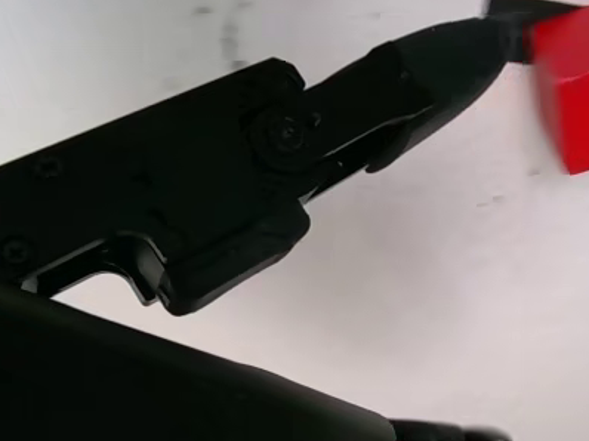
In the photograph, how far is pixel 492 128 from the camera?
11.25 inches

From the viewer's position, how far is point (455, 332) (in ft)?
1.290

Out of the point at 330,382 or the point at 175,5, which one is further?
the point at 330,382

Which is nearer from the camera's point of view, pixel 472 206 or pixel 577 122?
pixel 577 122

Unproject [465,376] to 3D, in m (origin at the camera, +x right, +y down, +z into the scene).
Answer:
(0.130, 0.119, 0.427)

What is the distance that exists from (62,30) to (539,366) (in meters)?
0.379

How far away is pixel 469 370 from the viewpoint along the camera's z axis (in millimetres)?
423

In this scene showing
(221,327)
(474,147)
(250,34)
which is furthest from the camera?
(221,327)

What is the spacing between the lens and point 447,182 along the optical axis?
31.0 cm

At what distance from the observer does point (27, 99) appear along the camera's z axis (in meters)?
0.282

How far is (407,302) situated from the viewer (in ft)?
1.225

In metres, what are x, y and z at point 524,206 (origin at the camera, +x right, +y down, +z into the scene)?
(0.130, -0.008, 0.319)

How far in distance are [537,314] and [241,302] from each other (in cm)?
20.1

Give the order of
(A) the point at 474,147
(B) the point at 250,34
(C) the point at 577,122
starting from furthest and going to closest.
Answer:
1. (A) the point at 474,147
2. (B) the point at 250,34
3. (C) the point at 577,122

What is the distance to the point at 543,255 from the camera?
0.345 meters

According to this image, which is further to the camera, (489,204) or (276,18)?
(489,204)

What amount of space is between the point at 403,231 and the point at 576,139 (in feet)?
0.398

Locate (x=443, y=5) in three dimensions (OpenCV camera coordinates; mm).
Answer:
(63, -90, 247)

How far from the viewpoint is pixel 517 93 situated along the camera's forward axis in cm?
27.3

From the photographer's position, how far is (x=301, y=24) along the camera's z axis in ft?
0.836

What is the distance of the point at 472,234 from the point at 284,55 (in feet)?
0.498

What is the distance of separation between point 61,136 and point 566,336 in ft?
1.142

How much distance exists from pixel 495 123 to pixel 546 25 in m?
0.052
